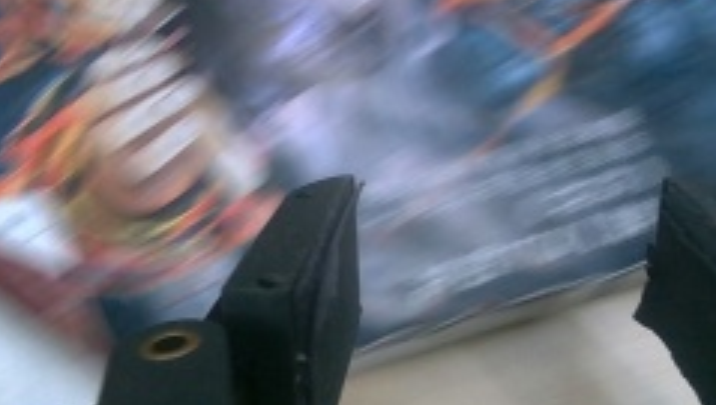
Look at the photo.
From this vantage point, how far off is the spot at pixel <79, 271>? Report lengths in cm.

approximately 14.8 centimetres

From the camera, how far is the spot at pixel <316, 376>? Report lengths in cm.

approximately 7.5 centimetres

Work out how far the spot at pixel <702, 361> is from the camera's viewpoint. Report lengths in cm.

approximately 7.7 centimetres

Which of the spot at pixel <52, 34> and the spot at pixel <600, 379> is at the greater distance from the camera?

the spot at pixel <52, 34>

